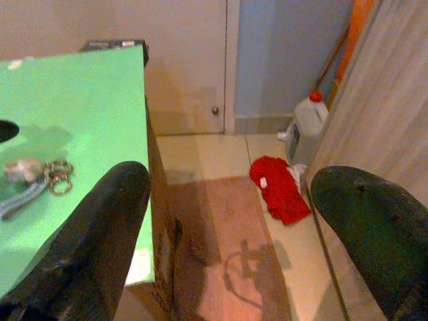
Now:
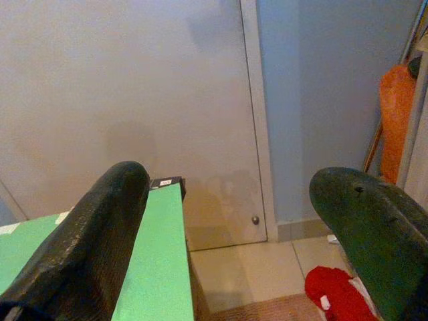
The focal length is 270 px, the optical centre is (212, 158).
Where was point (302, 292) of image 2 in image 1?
[246, 175]
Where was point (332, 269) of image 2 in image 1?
[275, 158]
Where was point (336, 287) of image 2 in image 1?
[275, 171]
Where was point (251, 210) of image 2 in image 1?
[212, 100]
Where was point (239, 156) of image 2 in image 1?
[207, 41]
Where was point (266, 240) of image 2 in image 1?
[223, 131]
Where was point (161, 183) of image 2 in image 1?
[123, 43]
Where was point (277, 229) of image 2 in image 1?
[234, 122]
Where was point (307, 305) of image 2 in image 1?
[248, 185]
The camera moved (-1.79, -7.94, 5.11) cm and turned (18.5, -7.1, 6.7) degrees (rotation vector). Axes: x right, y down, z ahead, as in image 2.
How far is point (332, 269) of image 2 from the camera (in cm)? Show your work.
In image 1: (275, 158)
Lens distortion: small
With the camera's turn undone = (275, 158) rotated by (-18.5, 7.1, -6.7) degrees = (321, 240)
Disparity in y = 240 - 269 = -29 px
Pixels from centre = 240 - 158 = 82 px
Depth = (focal length × move down - pixels from centre × move ahead) / disparity = (270 × (-7.94) - 82 × 5.11) / (-29) = (-2143.8 - 419.02) / (-29) = -2562.82 / (-29) = 88.4 cm
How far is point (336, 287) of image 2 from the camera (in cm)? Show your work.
In image 1: (275, 171)
Lens distortion: small
With the camera's turn undone = (275, 171) rotated by (-18.5, 7.1, -6.7) degrees = (324, 255)
Disparity in y = 255 - 287 = -32 px
Pixels from centre = 255 - 158 = 97 px
Depth = (focal length × move down - pixels from centre × move ahead) / disparity = (270 × (-7.94) - 97 × 5.11) / (-32) = (-2143.8 - 495.67) / (-32) = -2639.47 / (-32) = 82.5 cm
